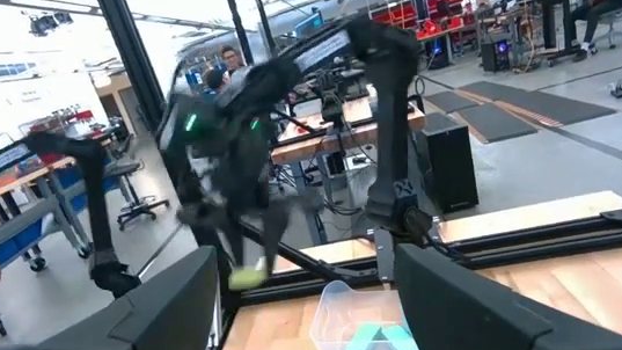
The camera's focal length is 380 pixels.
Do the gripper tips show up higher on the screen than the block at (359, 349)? Yes.
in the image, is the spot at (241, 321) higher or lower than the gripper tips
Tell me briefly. In the image, the spot at (241, 321) appears lower than the gripper tips.
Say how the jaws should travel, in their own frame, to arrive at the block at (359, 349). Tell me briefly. 9.5 cm to the right, 29.4 cm down and 28.3 cm forward to reach the block at (359, 349).
